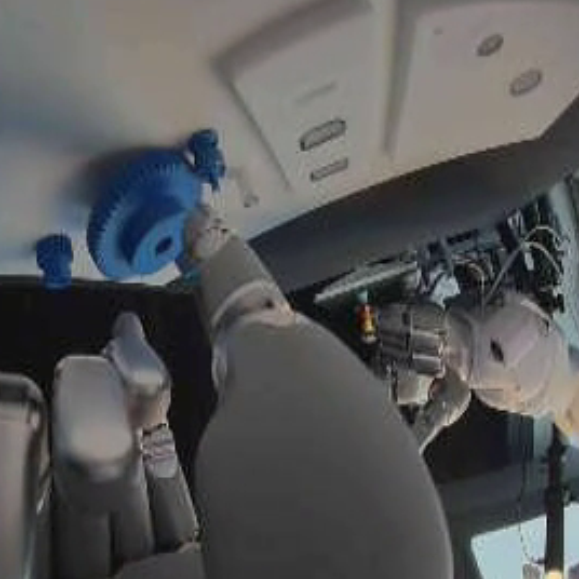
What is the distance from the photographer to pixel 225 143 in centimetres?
13.3

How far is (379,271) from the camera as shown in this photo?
157.1 centimetres

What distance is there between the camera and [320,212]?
26.5 cm

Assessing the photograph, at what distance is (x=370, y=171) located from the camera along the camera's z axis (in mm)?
207

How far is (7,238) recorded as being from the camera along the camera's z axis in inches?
3.90

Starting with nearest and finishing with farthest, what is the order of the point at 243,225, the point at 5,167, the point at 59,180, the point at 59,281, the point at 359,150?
the point at 5,167, the point at 59,180, the point at 59,281, the point at 359,150, the point at 243,225

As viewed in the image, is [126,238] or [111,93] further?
[126,238]

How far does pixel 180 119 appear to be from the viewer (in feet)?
0.350

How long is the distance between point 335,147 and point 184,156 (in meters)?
0.079

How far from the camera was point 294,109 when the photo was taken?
0.382 ft

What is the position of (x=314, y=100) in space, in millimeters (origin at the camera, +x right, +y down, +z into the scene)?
(13, -63, 116)

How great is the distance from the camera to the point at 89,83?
70 mm

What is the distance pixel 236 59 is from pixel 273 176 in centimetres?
8.9

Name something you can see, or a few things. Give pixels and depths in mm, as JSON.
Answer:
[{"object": "small blue peg", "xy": [55, 253], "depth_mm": 120}, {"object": "blue gear", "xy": [139, 223], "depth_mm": 114}]

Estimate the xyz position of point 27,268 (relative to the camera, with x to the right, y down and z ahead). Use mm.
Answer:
(-159, -21, 130)

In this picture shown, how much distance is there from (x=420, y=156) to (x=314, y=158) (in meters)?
0.097

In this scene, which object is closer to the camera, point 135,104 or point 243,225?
point 135,104

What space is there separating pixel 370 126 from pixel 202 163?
0.289 feet
